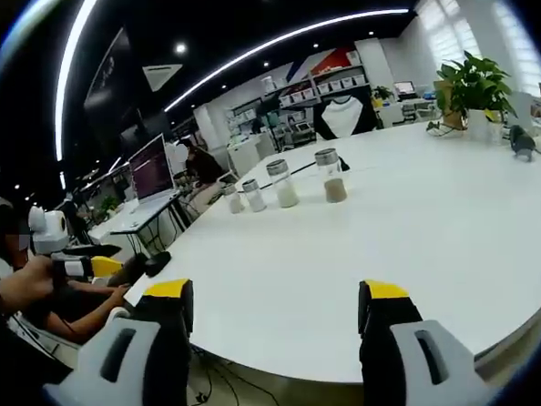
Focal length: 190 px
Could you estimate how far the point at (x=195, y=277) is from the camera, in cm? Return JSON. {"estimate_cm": 36.5}
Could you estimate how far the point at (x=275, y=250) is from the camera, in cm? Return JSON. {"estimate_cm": 37.6}
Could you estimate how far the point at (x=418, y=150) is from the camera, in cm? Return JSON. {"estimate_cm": 60.1}
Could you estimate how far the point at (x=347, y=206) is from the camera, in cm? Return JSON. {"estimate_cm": 43.7}
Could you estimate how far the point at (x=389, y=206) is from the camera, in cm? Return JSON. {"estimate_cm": 37.4}
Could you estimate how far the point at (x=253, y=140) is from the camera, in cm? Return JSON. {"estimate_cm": 362.3}
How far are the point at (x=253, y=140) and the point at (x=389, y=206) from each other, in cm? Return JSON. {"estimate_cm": 352.7}
